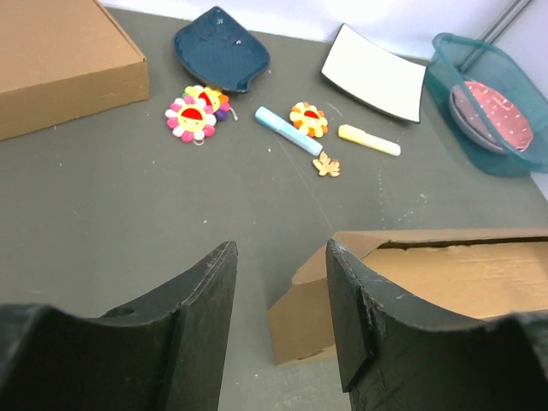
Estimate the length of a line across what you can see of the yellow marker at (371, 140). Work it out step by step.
Physical span ≈ 11.9 cm
Opposite edges: (338, 129), (400, 150)
Apparent span = sqrt((400 - 338)^2 + (150 - 129)^2) = 65 px
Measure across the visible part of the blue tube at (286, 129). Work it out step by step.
Physical span ≈ 11.9 cm
Opposite edges: (256, 111), (321, 151)
Apparent span = sqrt((321 - 256)^2 + (151 - 111)^2) = 76 px
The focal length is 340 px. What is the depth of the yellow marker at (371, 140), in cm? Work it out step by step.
Distance = focal length * physical span / apparent span = 340 * 11.9 / 65 = 62.2 cm
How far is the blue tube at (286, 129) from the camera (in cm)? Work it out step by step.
Distance = focal length * physical span / apparent span = 340 * 11.9 / 76 = 53.2 cm
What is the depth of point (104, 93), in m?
0.431
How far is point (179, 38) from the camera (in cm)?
52.7
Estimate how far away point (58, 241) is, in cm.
35.1
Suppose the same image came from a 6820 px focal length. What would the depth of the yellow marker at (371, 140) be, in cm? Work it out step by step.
Distance = focal length * physical span / apparent span = 6820 * 11.9 / 65 = 1248.6 cm
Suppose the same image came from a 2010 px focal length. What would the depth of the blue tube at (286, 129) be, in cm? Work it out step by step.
Distance = focal length * physical span / apparent span = 2010 * 11.9 / 76 = 314.7 cm
